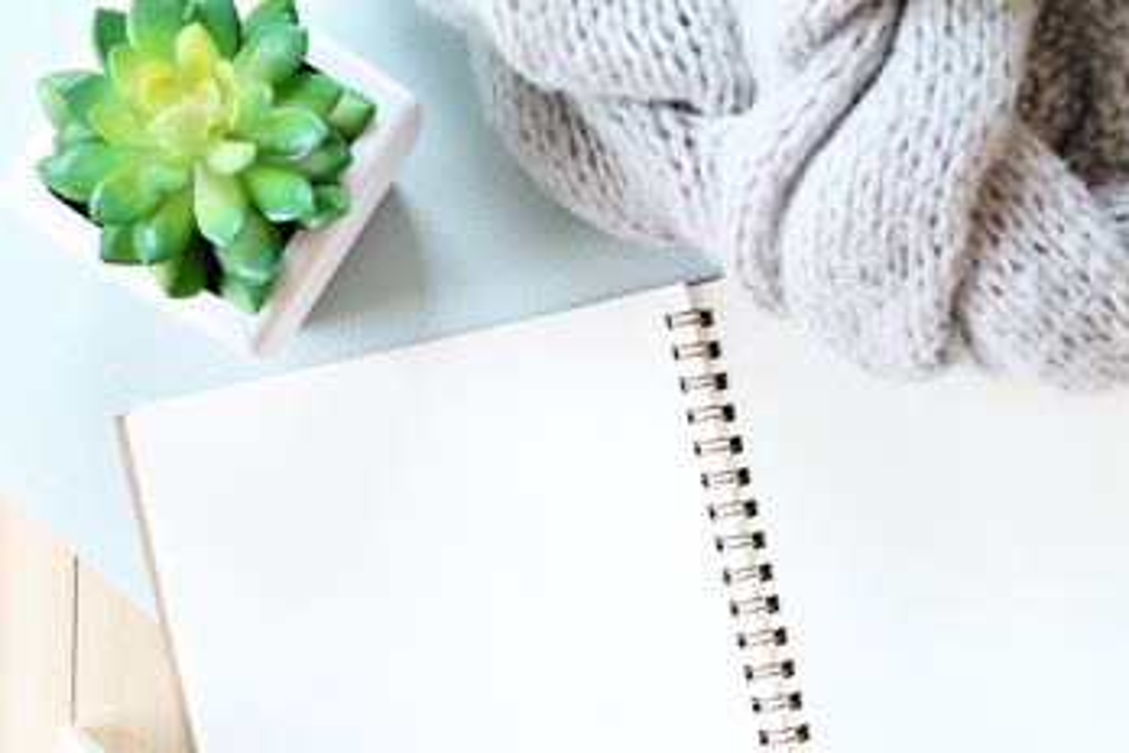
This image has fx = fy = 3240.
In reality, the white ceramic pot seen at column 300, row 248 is 7.2cm wide.
